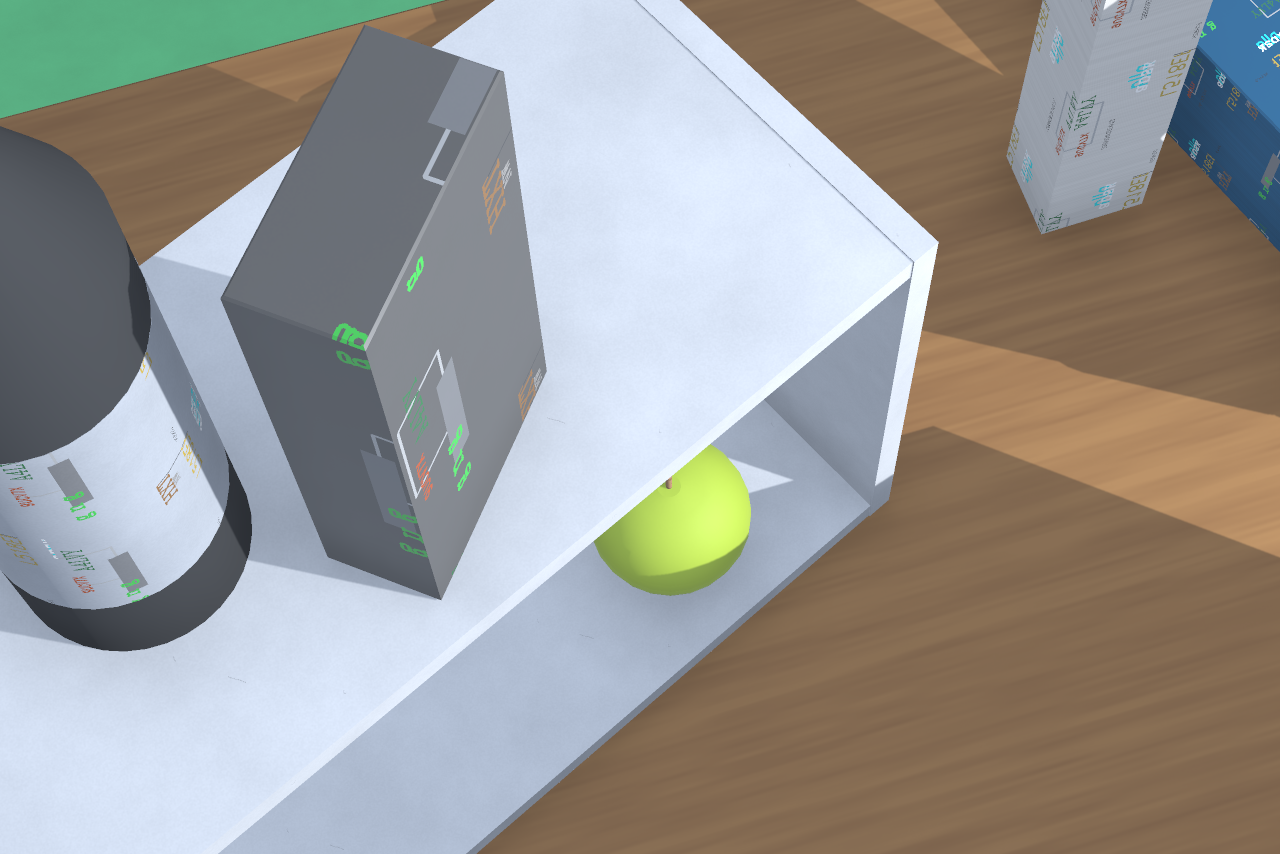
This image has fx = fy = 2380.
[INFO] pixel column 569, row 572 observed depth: 97.4 cm
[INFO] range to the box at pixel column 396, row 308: 58.5 cm
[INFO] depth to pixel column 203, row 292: 78.4 cm
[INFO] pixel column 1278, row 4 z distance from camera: 100.3 cm
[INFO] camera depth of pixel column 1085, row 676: 96.2 cm
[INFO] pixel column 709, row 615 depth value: 96.5 cm
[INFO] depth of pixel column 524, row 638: 96.3 cm
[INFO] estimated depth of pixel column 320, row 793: 93.9 cm
